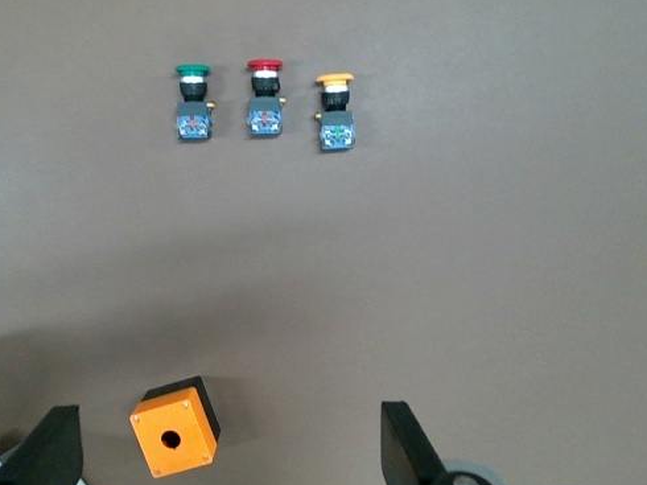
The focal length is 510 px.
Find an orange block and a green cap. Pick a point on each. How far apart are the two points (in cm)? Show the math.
Orange block: at (174, 423), depth ≈ 55.2 cm
Green cap: at (186, 69), depth ≈ 53.2 cm
Difference across the image ≈ 37.8 cm
Depth difference = 55.2 - 53.2 = 2.0 cm
Total distance = √(difference across the image² + depth difference²) = √(37.8² + 2.0²) = 37.9 cm
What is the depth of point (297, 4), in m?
0.541
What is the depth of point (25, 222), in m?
0.600
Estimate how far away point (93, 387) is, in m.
0.622
